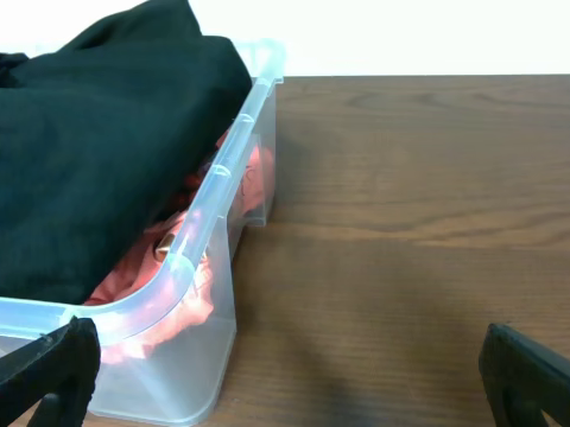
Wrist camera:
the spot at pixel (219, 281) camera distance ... 22.6 cm.
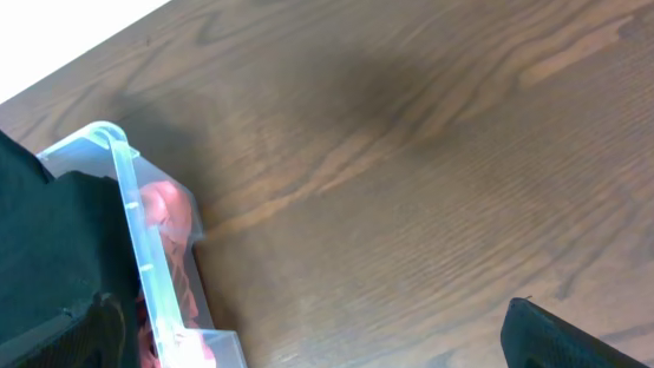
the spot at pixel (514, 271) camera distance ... 33.6 cm.
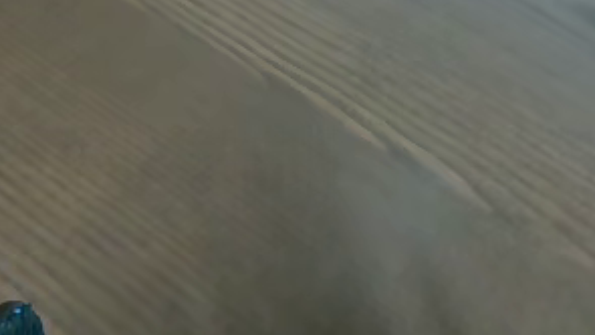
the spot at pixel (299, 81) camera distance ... 35.5 cm.
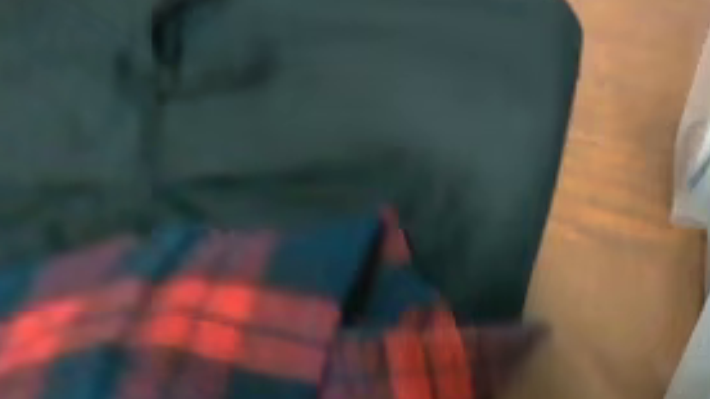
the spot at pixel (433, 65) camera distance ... 38.9 cm.
